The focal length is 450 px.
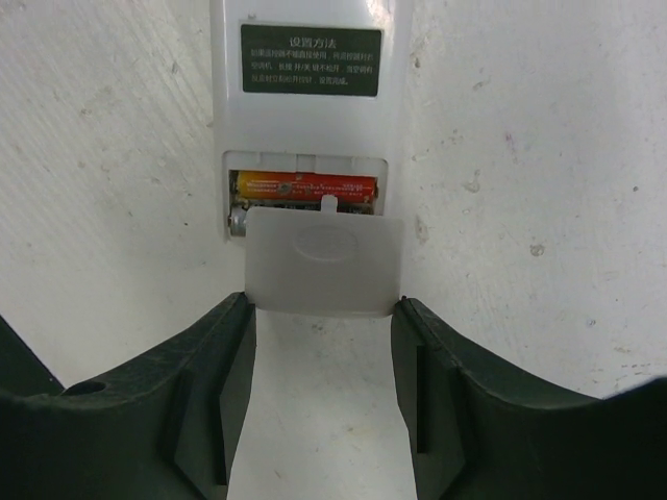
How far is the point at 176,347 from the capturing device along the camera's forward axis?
97mm

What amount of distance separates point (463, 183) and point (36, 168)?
0.142 m

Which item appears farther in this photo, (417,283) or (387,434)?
(387,434)

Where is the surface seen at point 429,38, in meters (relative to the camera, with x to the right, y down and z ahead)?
(0.029, -0.064, 0.136)

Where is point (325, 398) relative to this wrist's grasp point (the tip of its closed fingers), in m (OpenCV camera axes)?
(0.000, 0.045, 0.042)

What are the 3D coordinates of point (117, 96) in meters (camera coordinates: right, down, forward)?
(-0.067, -0.048, 0.139)

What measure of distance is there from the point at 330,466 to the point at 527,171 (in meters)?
0.153

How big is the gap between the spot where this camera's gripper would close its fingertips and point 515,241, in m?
0.075

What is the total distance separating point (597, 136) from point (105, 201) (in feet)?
0.549

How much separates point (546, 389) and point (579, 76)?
112mm

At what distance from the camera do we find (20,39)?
0.131m

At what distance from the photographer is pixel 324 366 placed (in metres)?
0.185

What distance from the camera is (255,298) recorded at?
0.141 m

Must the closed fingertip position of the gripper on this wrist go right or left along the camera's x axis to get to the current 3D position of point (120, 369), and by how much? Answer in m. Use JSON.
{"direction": "left", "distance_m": 0.037}

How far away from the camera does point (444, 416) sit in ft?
0.264

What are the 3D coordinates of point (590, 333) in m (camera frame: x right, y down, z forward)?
(0.105, 0.034, 0.184)

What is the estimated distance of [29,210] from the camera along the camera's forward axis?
0.500 ft

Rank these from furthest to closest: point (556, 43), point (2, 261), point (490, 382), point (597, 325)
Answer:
1. point (597, 325)
2. point (2, 261)
3. point (556, 43)
4. point (490, 382)

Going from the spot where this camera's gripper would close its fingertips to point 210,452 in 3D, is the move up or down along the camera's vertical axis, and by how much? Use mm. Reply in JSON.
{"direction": "down", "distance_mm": 22}

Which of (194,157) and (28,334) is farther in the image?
(28,334)

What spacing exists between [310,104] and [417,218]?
58 mm

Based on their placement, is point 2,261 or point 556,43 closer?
point 556,43

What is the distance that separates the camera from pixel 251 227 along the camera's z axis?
13.2 centimetres

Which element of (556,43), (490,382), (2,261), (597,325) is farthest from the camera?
(597,325)

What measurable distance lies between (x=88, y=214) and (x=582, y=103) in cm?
16.9

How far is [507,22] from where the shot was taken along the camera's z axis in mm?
135

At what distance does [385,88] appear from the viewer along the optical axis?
0.125 m
